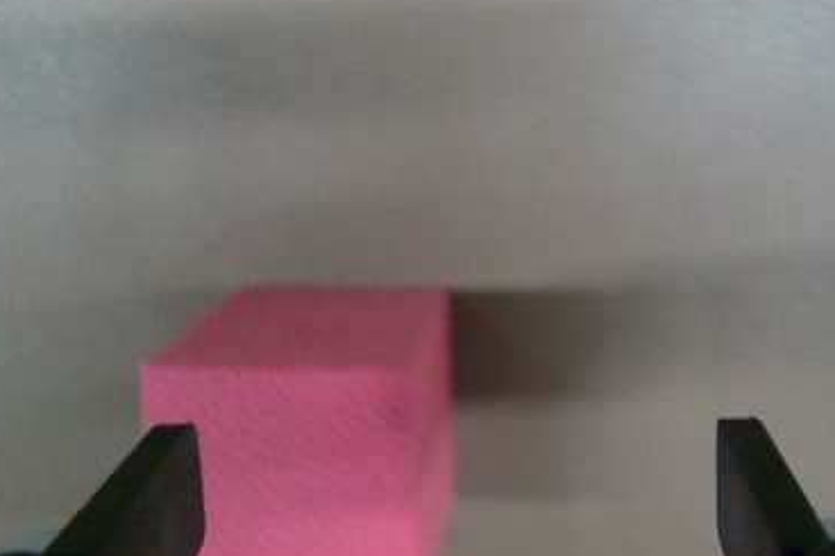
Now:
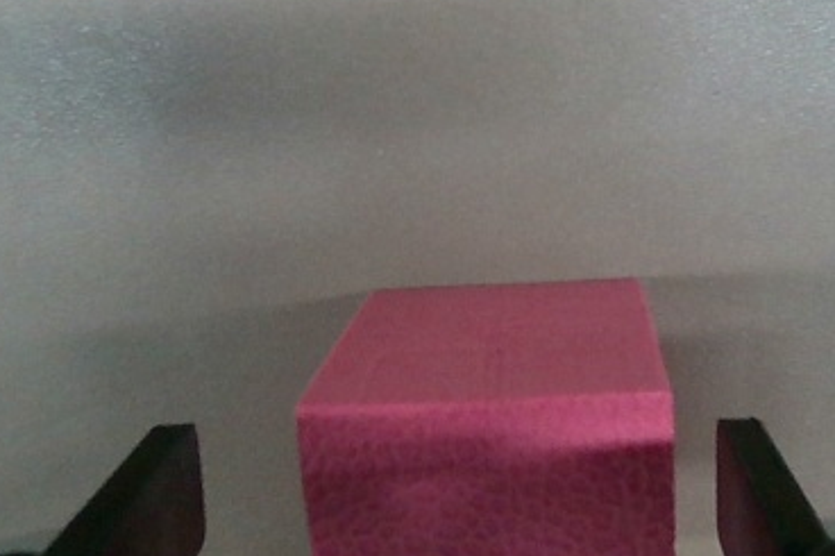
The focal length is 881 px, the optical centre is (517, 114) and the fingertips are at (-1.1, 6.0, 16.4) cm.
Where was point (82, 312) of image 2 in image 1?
[32, 284]
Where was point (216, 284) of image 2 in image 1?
[171, 264]
